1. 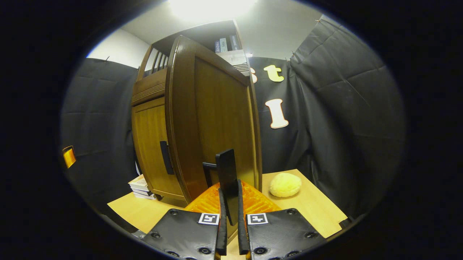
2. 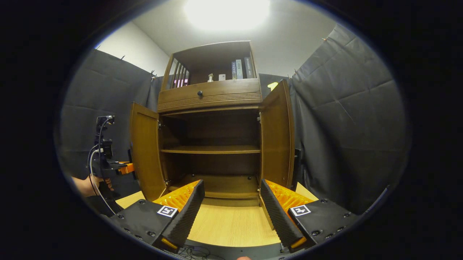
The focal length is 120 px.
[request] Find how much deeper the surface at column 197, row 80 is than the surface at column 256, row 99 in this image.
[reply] It's 16.9 inches farther away.
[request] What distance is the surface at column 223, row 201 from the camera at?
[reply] 23.4 inches or so.
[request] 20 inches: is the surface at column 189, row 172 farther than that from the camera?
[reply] yes
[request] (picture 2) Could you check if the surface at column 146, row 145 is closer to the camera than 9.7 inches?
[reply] no
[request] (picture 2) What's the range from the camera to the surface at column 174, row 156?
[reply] 28.5 inches.
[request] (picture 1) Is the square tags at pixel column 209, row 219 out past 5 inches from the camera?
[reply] no
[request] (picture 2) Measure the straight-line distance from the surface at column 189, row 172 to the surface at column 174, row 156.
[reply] Straight line: 11.8 inches.
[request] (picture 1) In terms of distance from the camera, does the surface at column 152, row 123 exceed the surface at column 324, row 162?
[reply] no
